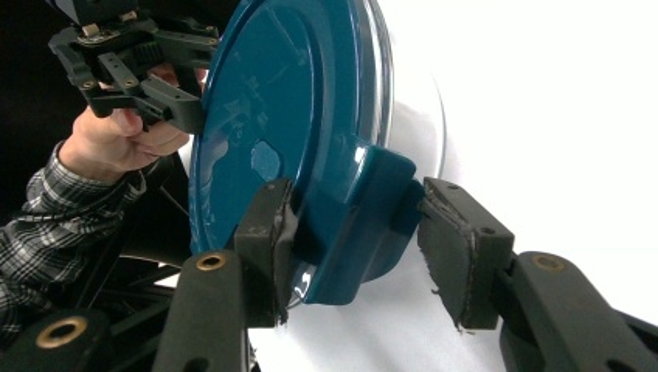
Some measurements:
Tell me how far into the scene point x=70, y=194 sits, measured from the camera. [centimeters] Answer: 30.0 cm or so.
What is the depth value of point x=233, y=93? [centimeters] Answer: Approximately 16.9 cm.
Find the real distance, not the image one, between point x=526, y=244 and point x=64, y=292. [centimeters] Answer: My estimate is 46.1 cm.
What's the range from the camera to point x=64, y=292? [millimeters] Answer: It's 379 mm away.
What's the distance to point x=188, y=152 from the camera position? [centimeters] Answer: I'd say 38.6 cm.
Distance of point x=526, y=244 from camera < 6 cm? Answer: No.
